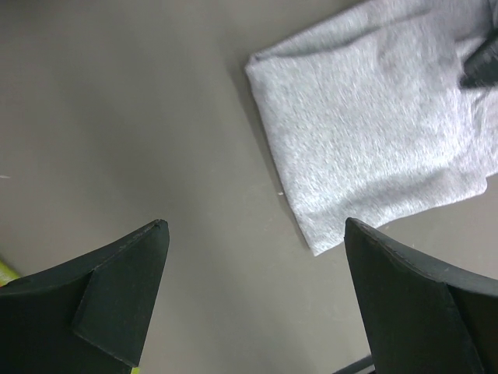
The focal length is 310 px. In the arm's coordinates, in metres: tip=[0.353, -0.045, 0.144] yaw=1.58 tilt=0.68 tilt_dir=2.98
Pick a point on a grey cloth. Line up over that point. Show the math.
Grey cloth: pixel (377, 139)
Going straight down, the gripper lands at: (236, 180)
Offset right in the picture ~ 0.119 m
Offset up in the picture ~ 0.036 m
Picture right, in the arm's axes = (cos(yaw), sin(yaw)) = (cos(1.58), sin(1.58)) = (-0.009, 1.000)
Picture up, in the arm's axes = (-sin(yaw), cos(yaw)) = (-1.000, -0.009)
Move = offset right * picture right + offset up * picture up = 0.119 * (-0.009, 1.000) + 0.036 * (-1.000, -0.009) = (-0.037, 0.119) m
New position = tip + move = (0.353, -0.045) + (-0.037, 0.119) = (0.316, 0.074) m
Distance to move = sqrt((-0.037)**2 + 0.119**2) = 0.125 m
Already lined up (within 0.02 m)? 0.125 >= 0.02, so no
